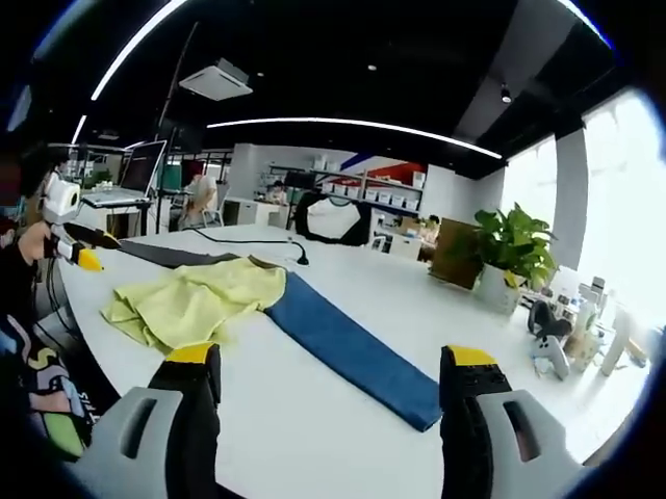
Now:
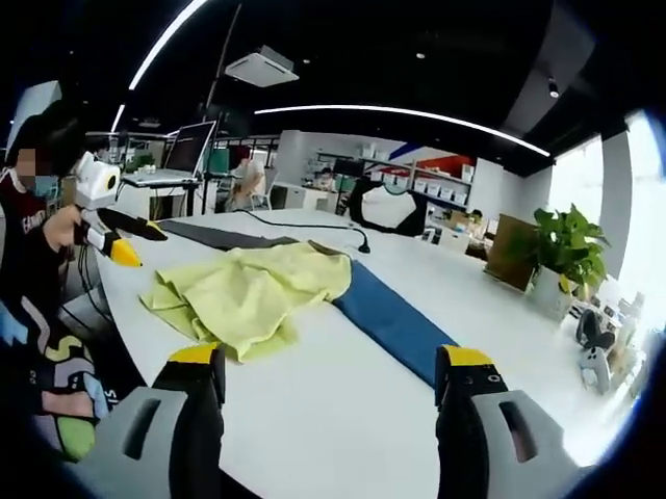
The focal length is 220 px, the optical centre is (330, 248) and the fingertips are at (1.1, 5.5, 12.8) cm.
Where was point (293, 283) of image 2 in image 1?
[230, 295]
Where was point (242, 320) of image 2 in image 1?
[183, 329]
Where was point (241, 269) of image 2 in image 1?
[185, 285]
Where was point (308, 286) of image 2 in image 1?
[242, 298]
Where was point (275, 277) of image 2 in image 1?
[214, 291]
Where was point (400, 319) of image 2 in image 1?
[329, 325]
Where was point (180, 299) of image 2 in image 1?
[133, 313]
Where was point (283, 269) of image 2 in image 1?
[224, 284]
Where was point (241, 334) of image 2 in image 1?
[182, 340]
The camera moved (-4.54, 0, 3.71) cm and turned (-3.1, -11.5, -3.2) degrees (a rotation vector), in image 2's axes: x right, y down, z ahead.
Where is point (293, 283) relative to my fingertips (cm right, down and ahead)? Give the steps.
Match in image 1: (230, 295)
Lens distortion: too large to triangulate
Depth ≈ 33.3 cm
Right of the camera = (x − centre x) × depth / focal length = (293 − 330) × 33.3 / 220 = -5.6 cm
Down from the camera = (y − centre y) × depth / focal length = (283 − 248) × 33.3 / 220 = 5.3 cm
From the fingertips = (right, down, depth) − fingertips = (-5.6, 5.3, 33.3) − (1.1, 5.5, 12.8) = (-6.7, -0.2, 20.5) cm
Would closing now pinch that exact spot? no
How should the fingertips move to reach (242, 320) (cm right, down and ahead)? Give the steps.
Match in image 1: (183, 329)
Lens distortion: too large to triangulate
Depth ≈ 22.5 cm
Right of the camera ≈ -10.0 cm
Down from the camera ≈ 8.2 cm
From the fingertips = (right, down, depth) − fingertips = (-10.0, 8.2, 22.5) − (1.1, 5.5, 12.8) = (-11.1, 2.7, 9.7) cm
Would closing now pinch that exact spot? no
